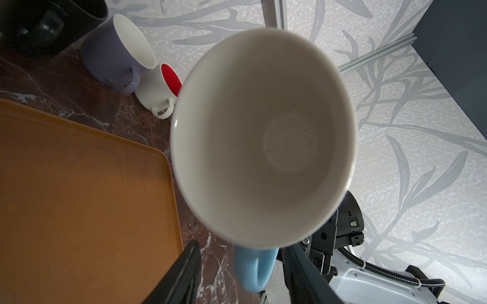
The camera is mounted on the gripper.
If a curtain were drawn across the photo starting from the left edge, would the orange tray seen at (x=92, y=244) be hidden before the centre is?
yes
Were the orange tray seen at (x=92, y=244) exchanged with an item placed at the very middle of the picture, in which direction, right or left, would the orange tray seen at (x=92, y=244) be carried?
right
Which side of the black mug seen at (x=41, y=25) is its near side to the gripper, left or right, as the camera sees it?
right
